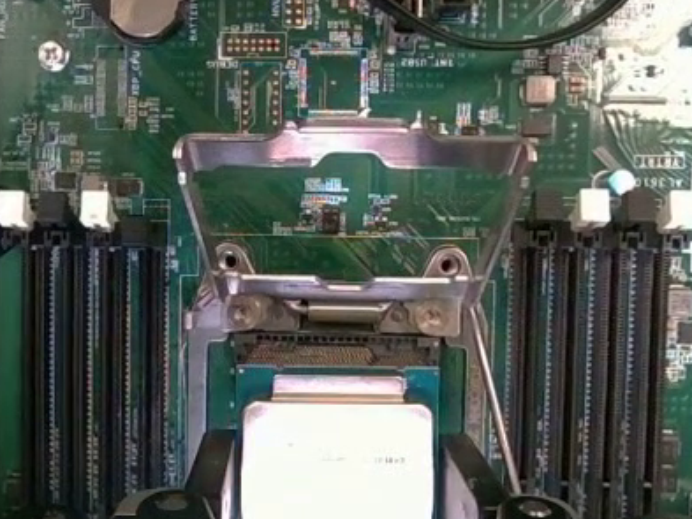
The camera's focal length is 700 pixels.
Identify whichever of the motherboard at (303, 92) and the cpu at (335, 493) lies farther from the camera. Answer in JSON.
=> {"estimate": "motherboard"}
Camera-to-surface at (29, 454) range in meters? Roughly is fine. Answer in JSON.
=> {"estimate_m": 0.17}
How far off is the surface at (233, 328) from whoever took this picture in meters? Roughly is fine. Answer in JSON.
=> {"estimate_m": 0.17}
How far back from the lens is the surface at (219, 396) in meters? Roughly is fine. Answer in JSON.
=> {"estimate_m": 0.18}
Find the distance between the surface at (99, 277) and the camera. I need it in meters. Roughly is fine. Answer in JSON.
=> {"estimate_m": 0.17}
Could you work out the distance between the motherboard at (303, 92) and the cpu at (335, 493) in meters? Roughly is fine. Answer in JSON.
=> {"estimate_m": 0.10}
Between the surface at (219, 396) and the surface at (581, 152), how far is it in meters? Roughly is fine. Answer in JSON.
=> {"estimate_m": 0.11}
